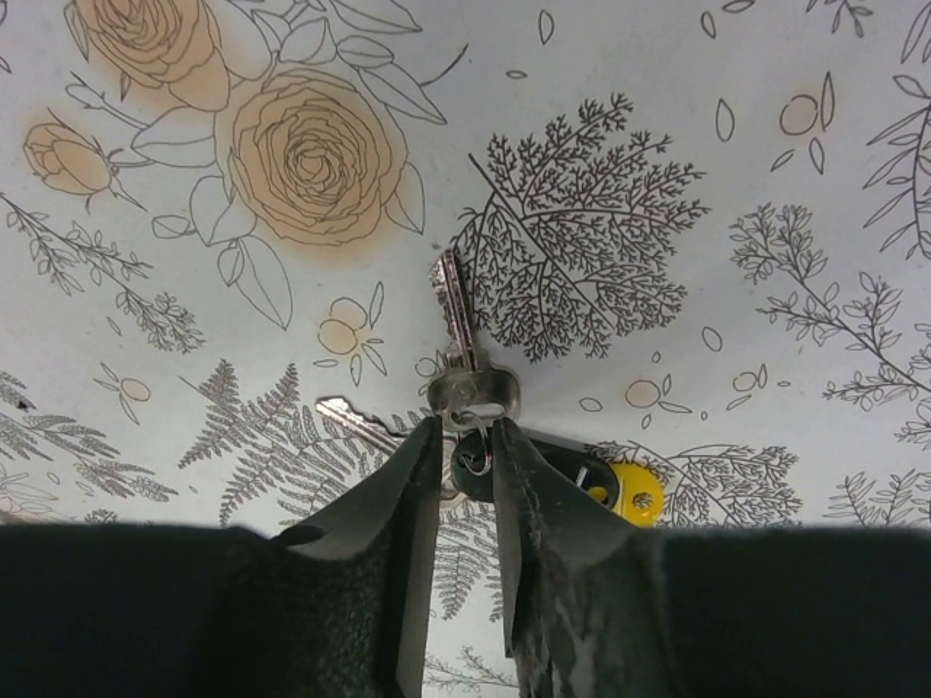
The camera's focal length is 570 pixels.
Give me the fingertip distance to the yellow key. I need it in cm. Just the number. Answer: 6.0
